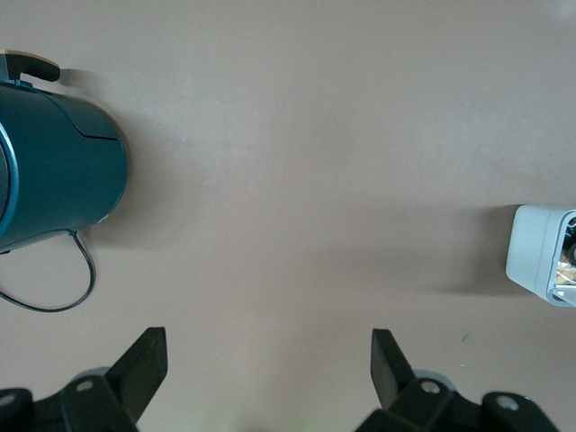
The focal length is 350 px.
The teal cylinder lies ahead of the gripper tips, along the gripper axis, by 0.29 m.
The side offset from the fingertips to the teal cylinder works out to 0.28 m left.
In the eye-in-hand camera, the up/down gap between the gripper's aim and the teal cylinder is 0.12 m up.
